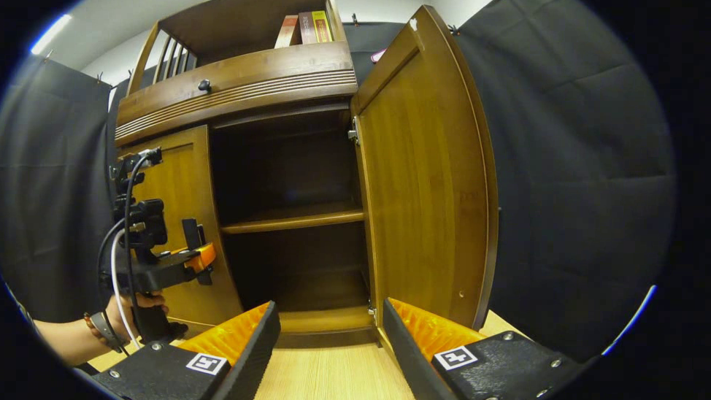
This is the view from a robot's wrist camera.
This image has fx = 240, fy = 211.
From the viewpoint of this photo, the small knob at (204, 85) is 11 inches away.
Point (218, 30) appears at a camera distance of 20 inches.
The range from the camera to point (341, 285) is 23 inches.
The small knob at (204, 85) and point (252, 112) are 4 inches apart.
